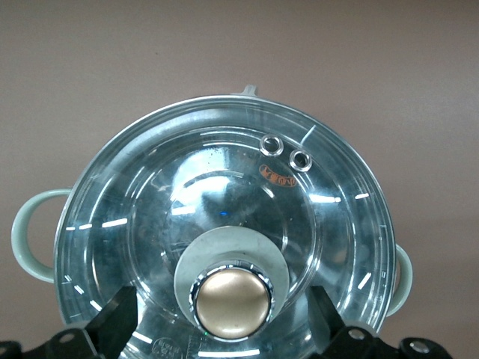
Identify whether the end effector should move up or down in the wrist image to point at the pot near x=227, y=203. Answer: up
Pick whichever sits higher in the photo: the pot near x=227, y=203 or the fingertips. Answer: the pot near x=227, y=203
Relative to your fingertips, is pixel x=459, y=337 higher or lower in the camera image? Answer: lower
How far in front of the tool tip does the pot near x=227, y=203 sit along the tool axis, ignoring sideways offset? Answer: 47 millimetres
